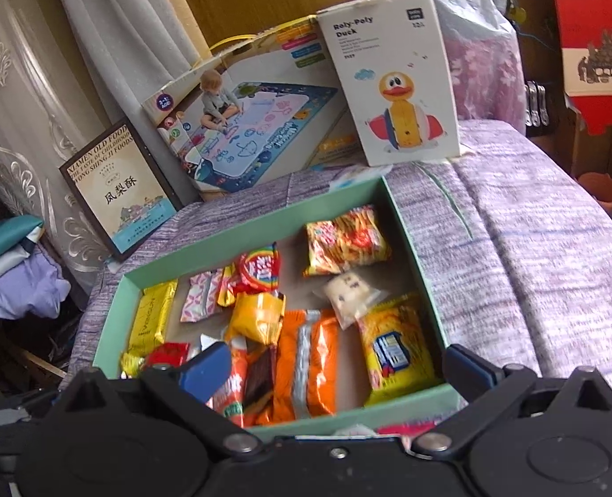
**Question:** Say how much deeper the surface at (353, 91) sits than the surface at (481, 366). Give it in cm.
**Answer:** roughly 29.9 cm

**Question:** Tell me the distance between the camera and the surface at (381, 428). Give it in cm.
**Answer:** roughly 21.1 cm

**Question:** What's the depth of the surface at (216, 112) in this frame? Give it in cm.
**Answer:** roughly 47.3 cm

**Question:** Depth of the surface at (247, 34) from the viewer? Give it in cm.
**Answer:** roughly 43.5 cm

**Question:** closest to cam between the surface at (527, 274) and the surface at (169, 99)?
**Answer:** the surface at (527, 274)

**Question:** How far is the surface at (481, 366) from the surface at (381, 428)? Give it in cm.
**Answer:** roughly 15.5 cm

